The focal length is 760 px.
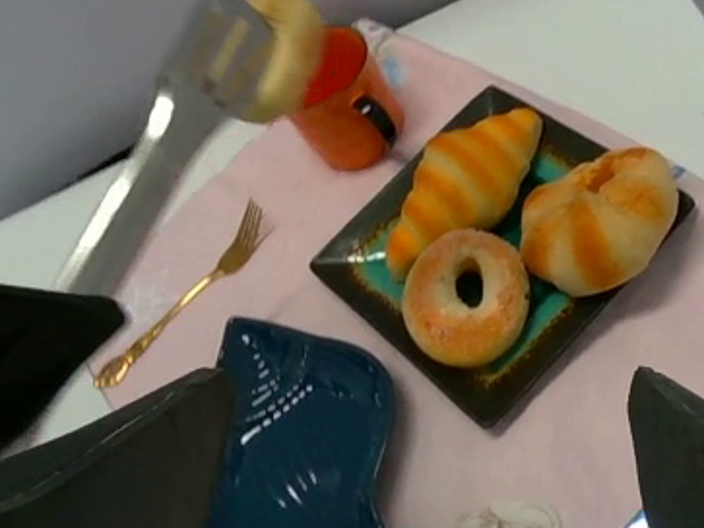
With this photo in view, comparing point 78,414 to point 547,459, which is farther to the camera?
point 78,414

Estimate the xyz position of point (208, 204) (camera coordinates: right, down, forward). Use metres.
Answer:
(-0.127, -0.053, 0.717)

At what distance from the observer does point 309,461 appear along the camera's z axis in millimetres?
504

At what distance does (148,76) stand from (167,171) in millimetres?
467

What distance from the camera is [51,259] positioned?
0.782 meters

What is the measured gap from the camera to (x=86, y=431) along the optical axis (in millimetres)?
112

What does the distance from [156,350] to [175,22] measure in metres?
0.299

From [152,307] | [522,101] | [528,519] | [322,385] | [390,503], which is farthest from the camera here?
[152,307]

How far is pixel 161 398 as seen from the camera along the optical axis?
5.02 inches

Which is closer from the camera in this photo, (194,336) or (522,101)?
(522,101)

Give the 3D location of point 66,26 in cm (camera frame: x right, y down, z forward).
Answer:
(-24.7, -20.7, 71.6)

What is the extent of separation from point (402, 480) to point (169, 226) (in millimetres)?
355

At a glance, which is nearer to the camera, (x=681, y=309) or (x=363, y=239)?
(x=681, y=309)

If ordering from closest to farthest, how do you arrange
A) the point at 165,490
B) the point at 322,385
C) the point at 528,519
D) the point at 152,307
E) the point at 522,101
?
1. the point at 165,490
2. the point at 528,519
3. the point at 322,385
4. the point at 522,101
5. the point at 152,307

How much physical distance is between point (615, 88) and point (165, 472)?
54.3 cm

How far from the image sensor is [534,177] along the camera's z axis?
1.807ft

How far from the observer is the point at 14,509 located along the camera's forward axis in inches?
3.30

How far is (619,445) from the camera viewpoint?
17.11 inches

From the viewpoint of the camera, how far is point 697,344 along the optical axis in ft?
1.457

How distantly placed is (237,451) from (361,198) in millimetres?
226

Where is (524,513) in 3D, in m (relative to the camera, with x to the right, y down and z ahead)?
(0.103, 0.150, 0.441)

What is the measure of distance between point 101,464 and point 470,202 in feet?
1.463

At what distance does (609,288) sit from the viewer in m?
0.454
